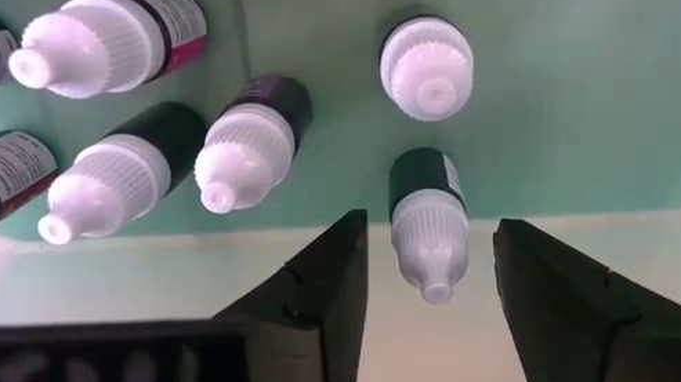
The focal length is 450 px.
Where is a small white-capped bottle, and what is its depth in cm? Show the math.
Location: (427, 206)
Edge pixels: (391, 225), (467, 225)
Size in the image = 467 - 391 = 76 px
True size ≈ 1.7 cm
Distance = focal length · true size / size in the image = 450 · 1.7 / 76 = 10.1 cm
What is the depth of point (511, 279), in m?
0.092
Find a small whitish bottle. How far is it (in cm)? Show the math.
Location: (256, 135)
Edge pixels: (212, 126), (291, 163)
Size in the image = √((291 - 212)² + (163 - 126)²) = 87 px
True size ≈ 1.7 cm
Distance = focal length · true size / size in the image = 450 · 1.7 / 87 = 8.8 cm
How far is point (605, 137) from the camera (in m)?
0.126
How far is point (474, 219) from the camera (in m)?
0.136
